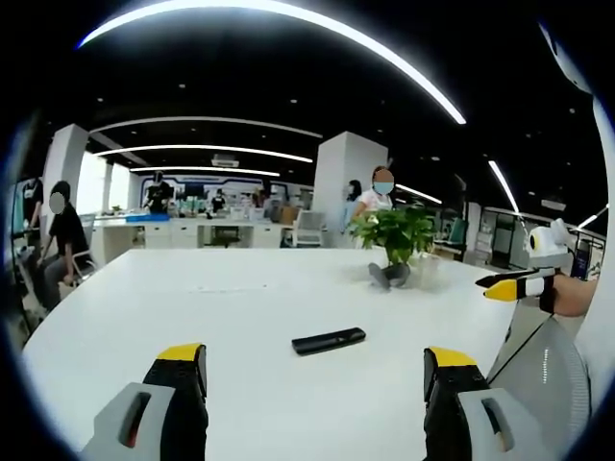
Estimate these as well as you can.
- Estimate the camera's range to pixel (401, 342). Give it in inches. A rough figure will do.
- Approximately 15 in
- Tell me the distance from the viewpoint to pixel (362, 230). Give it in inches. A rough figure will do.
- Approximately 31 in
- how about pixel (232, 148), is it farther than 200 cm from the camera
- Yes
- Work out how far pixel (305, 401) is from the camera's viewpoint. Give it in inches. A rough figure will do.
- Approximately 9 in
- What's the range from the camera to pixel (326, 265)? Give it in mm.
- Approximately 945 mm
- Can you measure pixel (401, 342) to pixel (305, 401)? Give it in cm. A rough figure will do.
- Approximately 25 cm
